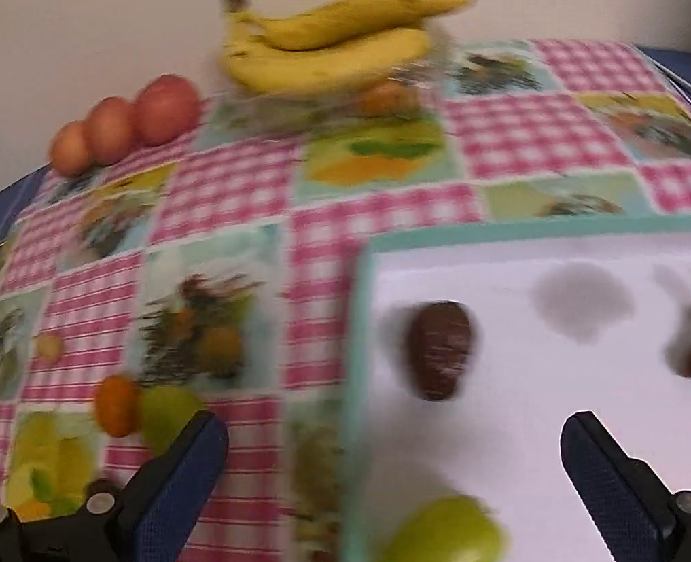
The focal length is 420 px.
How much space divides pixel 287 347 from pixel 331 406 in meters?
0.044

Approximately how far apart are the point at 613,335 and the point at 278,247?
206mm

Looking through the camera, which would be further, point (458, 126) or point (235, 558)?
point (458, 126)

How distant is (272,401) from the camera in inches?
8.23

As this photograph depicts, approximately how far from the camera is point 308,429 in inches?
7.71

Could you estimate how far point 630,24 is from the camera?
34.1 cm

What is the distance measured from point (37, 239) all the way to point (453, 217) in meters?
0.434

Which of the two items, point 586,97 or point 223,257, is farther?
point 586,97

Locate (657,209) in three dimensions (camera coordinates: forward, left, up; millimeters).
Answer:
(210, -199, 49)

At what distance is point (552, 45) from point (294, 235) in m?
0.354

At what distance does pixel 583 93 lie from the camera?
309mm

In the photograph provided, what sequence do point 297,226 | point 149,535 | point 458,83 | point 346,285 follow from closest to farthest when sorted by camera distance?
1. point 149,535
2. point 346,285
3. point 297,226
4. point 458,83

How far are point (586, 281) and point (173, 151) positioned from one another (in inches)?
15.46

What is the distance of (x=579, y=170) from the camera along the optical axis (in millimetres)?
242

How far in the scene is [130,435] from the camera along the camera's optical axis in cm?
21.6

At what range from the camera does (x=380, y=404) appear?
0.625 feet

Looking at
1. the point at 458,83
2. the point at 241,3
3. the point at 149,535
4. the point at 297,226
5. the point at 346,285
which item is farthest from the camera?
the point at 458,83

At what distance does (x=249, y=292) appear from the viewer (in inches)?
10.02

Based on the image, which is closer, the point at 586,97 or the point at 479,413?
the point at 479,413

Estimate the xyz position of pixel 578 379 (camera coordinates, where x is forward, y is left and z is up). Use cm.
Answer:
(17.1, -11.0, -4.7)

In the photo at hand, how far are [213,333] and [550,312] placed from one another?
0.585ft

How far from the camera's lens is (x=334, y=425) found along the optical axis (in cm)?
19.4

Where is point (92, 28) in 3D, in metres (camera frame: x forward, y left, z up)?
(0.378, 0.325, 0.313)
